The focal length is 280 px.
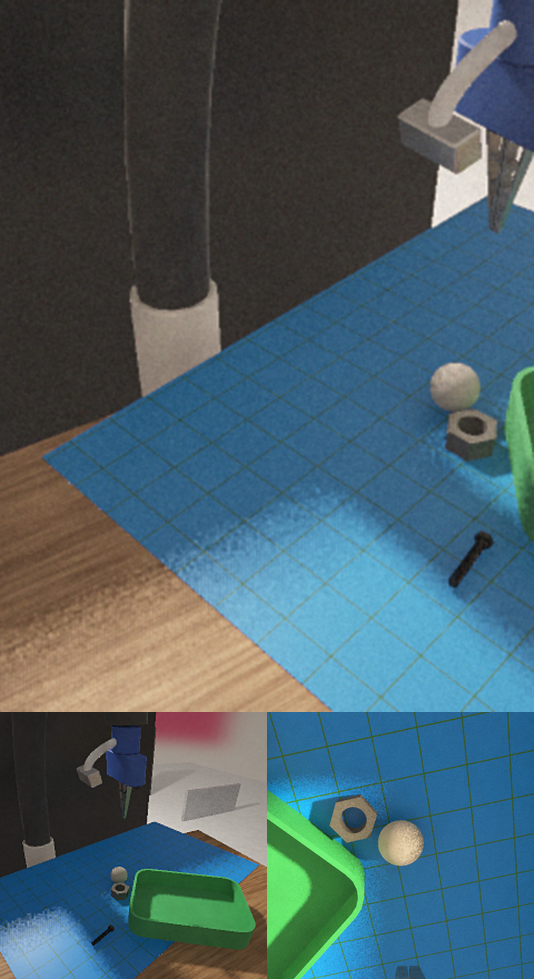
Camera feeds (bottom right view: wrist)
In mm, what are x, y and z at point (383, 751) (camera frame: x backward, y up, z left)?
(-252, 87, 16)

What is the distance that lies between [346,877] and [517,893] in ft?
0.620

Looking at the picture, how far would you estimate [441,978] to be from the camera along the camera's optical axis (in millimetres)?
342

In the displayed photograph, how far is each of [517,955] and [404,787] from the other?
24.6 centimetres

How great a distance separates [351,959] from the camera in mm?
320

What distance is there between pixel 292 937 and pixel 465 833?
0.219 meters

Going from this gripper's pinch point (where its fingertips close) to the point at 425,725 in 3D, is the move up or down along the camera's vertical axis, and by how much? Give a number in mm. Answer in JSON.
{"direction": "up", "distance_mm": 156}

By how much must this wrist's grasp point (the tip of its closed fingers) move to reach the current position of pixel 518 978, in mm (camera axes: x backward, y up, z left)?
(-247, -118, -145)

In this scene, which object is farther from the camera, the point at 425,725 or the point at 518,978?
the point at 518,978

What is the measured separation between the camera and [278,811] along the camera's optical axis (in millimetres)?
228

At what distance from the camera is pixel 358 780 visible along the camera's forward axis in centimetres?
25.8

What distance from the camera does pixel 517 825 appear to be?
11.38 inches

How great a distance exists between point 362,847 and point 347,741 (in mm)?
102

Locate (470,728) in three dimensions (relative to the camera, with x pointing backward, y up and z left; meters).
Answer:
(-0.255, 0.106, -0.063)

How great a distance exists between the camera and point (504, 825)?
11.32 inches

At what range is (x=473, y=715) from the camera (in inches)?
9.90

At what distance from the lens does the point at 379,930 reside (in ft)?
1.022

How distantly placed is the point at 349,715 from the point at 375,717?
23mm

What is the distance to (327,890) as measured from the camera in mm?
286

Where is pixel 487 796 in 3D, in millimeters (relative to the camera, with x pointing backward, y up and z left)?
(-276, 48, -85)

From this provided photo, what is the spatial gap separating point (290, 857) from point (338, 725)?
134 millimetres
